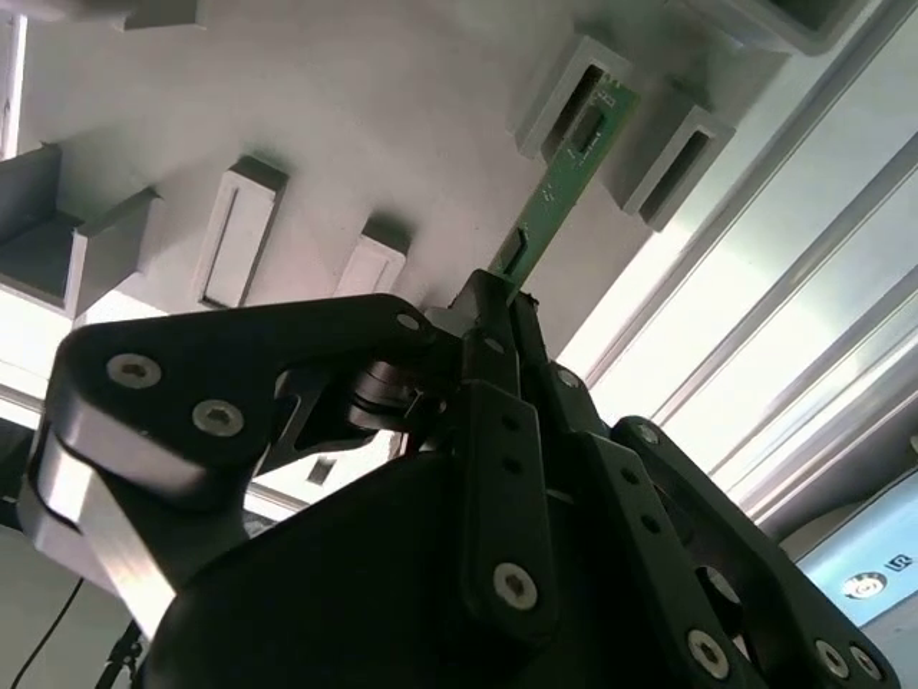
Taking its longest dimension, the green strip measures about 5.8 cm.
